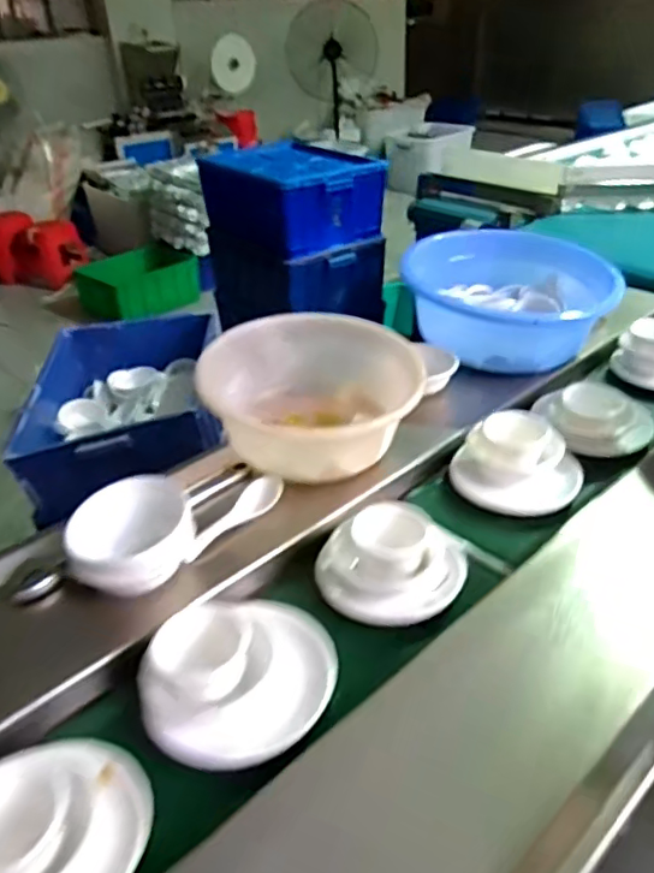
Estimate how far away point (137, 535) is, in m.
0.650
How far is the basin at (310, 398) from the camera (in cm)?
88.3
